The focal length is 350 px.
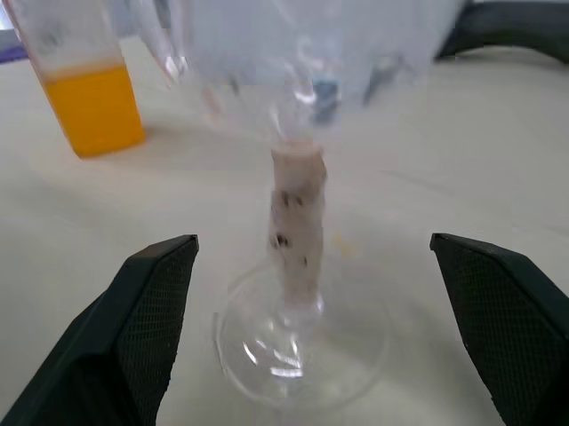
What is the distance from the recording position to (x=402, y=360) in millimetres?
122

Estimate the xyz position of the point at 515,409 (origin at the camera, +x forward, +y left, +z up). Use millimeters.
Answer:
(67, -44, -37)

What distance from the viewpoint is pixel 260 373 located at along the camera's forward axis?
0.121m

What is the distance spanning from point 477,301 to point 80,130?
27.5 centimetres

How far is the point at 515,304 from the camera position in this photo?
67mm

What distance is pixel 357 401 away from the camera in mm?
113

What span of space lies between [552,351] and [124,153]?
28.2 cm

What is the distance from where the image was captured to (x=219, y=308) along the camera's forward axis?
0.477 ft

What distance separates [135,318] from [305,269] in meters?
0.060

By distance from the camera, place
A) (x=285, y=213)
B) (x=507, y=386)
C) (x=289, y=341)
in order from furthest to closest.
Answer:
(x=289, y=341), (x=285, y=213), (x=507, y=386)

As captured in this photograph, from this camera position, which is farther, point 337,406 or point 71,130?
point 71,130

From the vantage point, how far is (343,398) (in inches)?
4.48

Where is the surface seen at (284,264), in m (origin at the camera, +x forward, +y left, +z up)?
(0.110, -0.001, -0.015)

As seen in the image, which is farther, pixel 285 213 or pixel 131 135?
pixel 131 135

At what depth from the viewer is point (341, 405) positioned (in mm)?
112

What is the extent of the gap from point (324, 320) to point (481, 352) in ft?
0.219

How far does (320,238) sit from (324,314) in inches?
1.81

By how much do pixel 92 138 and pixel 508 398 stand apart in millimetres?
286

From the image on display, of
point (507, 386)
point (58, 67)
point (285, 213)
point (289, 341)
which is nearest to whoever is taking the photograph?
point (507, 386)

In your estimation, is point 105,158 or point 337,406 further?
point 105,158

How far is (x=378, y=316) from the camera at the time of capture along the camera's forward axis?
13.7 cm

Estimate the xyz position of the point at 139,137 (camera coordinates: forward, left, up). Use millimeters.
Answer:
(280, 114, 63)

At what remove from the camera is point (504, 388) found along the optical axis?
2.72 inches
